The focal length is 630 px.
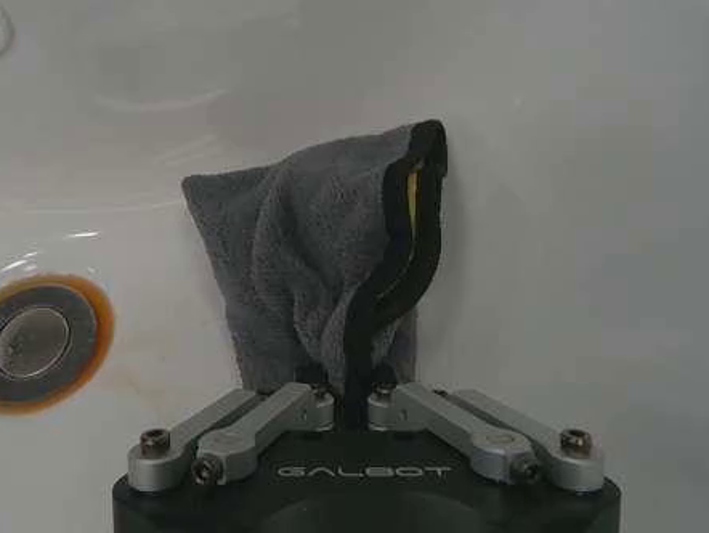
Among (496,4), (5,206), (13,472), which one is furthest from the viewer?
(5,206)

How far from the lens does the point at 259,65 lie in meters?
0.229

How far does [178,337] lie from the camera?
262 mm

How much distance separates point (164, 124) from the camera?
0.800 ft

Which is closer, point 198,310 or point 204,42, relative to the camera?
point 204,42

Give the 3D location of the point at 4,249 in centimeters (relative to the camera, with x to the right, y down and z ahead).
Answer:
(-16.3, -0.8, 27.7)

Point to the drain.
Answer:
(32, 342)

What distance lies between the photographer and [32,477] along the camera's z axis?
0.238 m

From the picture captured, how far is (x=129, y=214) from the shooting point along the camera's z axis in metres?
0.269

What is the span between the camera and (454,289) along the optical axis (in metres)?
0.239

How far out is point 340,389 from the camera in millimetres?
174

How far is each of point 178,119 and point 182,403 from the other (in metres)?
0.115

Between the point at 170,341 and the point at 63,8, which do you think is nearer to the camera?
the point at 63,8

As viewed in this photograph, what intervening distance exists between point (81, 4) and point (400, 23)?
11.5cm

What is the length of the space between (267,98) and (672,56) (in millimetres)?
139

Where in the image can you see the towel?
(316, 264)

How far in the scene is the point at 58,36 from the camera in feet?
0.717

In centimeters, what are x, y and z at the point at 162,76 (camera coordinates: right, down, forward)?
(-7.4, -7.3, 23.1)

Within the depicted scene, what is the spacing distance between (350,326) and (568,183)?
9.7cm
